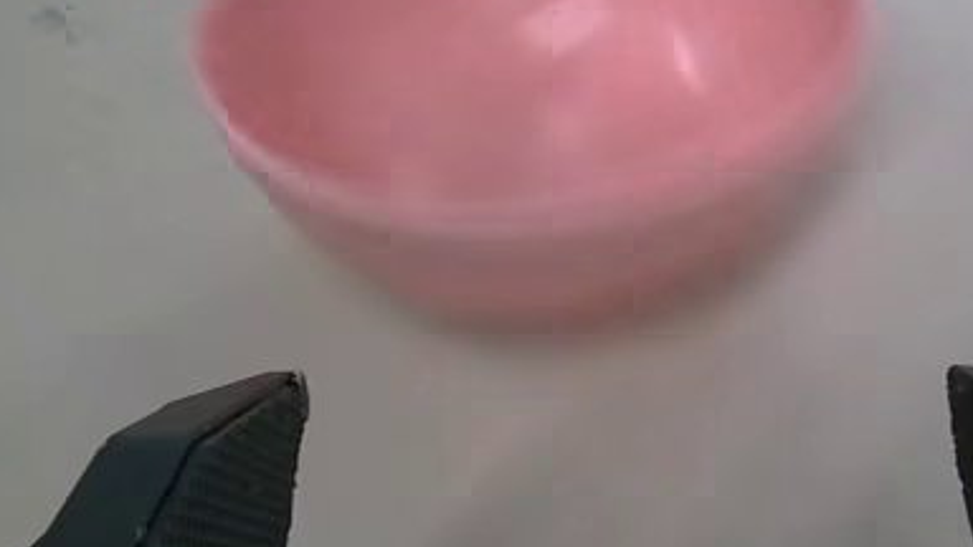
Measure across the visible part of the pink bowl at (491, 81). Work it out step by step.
Physical span: about 12.5 cm
Opposite edges: (218, 120), (865, 28)
Span in pixels = sqrt((865 - 218)^2 + (120 - 28)^2) = 654 px
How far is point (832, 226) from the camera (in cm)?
21.3
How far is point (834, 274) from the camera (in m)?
0.21
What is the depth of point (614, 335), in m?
0.20
